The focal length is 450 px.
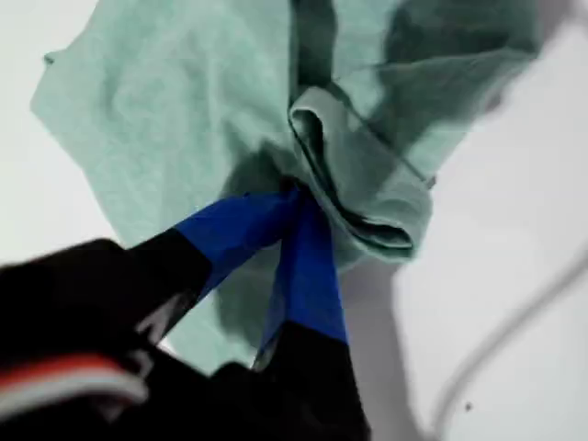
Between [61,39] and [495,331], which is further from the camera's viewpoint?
[61,39]

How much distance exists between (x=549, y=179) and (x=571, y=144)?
1.3cm

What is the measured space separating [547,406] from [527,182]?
0.08 meters

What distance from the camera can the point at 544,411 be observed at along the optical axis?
0.17 meters

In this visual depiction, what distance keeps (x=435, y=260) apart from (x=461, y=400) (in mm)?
58

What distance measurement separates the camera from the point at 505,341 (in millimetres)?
171

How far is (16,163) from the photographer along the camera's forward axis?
278 millimetres

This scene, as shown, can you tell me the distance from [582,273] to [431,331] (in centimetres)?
5.7

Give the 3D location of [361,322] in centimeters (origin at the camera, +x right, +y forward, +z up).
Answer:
(3.0, 19.5, -4.4)

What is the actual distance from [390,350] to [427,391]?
0.02 metres

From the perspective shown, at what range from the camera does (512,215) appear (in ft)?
0.54

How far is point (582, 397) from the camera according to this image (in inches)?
6.41

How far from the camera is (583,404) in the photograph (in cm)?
16.3

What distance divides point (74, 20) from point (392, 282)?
0.697 feet

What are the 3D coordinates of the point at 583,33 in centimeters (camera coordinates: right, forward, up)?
(9.4, 14.6, 6.0)

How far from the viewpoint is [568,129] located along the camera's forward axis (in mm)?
152

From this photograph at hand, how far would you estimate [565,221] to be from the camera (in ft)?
0.52

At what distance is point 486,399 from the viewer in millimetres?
178

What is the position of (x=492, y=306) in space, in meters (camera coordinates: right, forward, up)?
(0.076, 0.171, -0.032)

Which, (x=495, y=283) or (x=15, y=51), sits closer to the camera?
(x=495, y=283)

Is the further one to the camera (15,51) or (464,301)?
(15,51)
